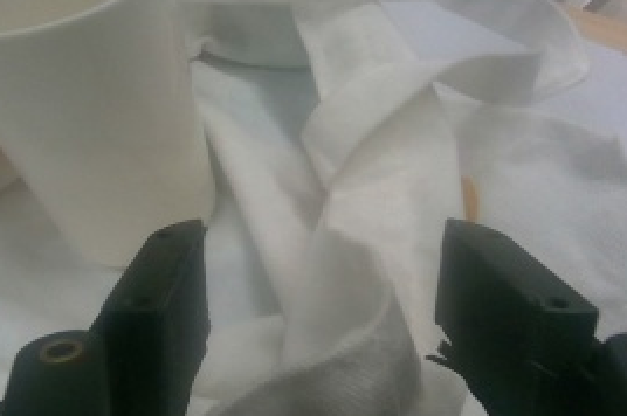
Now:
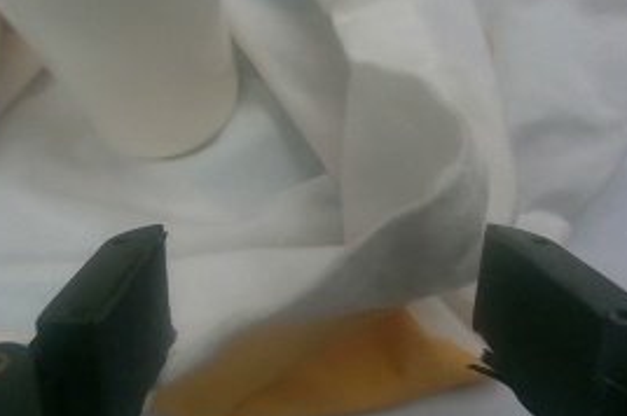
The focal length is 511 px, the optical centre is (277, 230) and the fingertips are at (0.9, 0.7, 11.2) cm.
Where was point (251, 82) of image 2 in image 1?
[229, 207]
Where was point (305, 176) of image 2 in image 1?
[261, 312]
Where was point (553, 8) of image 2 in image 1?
[542, 168]
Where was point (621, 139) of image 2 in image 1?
[619, 319]
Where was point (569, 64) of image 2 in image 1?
[558, 228]
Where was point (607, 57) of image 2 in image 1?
[601, 225]
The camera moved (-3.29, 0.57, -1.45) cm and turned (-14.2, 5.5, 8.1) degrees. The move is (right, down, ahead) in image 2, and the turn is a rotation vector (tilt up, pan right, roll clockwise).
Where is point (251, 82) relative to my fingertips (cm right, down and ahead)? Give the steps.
In image 1: (229, 207)
Lens distortion: small
Corrected for the turn = (229, 207) rotated by (14.2, -5.5, -8.1) degrees = (163, 86)
Shift in x = 163 - 251 = -88 px
Pixels from centre = 163 - 277 = -114 px
Depth = (focal length × move right - pixels from centre × move ahead) / shift = (511 × (-3.29) - (-114) × (-1.45)) / (-88) = (-1681.19 - 165.3) / (-88) = -1846.49 / (-88) = 21.0 cm
Right of the camera = (x - centre x) × depth / focal length = (251 - 277) × 21.0 / 511 = -1.1 cm
Down from the camera = (y - centre y) × depth / focal length = (82 - 230) × 21.0 / 511 = -6.1 cm
From the fingertips = (right, down, depth) - fingertips = (-1.1, -6.1, 21.0) - (0.9, 0.7, 11.2) = (-2.0, -6.8, 9.8) cm
If I closed now, would that point be between the fingertips? no
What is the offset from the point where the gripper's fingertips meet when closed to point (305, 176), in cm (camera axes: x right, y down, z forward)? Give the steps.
In image 1: (261, 312)
Lens distortion: small
Corrected for the turn = (261, 312) rotated by (14.2, -5.5, -8.1) degrees = (215, 190)
Shift in x = 215 - 305 = -90 px
Pixels from centre = 215 - 277 = -62 px
Depth = (focal length × move right - pixels from centre × move ahead) / shift = (511 × (-3.29) - (-62) × (-1.45)) / (-90) = (-1681.19 - 89.9) / (-90) = -1771.09 / (-90) = 19.7 cm
Right of the camera = (x - centre x) × depth / focal length = (305 - 277) × 19.7 / 511 = 1.1 cm
Down from the camera = (y - centre y) × depth / focal length = (176 - 230) × 19.7 / 511 = -2.1 cm
From the fingertips = (right, down, depth) - fingertips = (1.1, -2.1, 19.7) - (0.9, 0.7, 11.2) = (0.2, -2.8, 8.5) cm
If I closed now, would that point be between the fingertips? no
